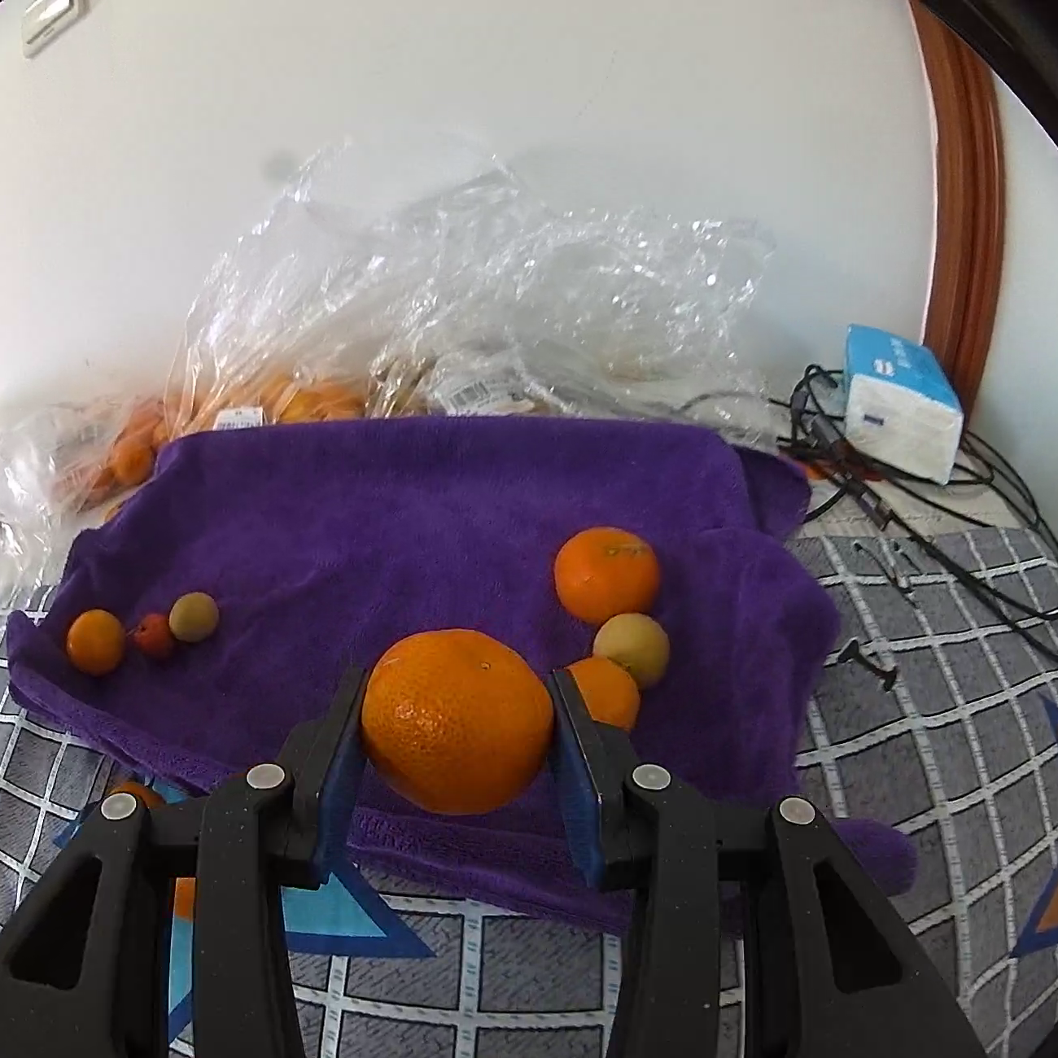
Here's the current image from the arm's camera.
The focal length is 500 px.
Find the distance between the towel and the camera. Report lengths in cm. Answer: 25.3 centimeters.
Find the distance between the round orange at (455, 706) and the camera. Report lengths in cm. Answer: 9.1 centimeters.
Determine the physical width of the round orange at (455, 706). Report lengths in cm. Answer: 3.8 centimeters.
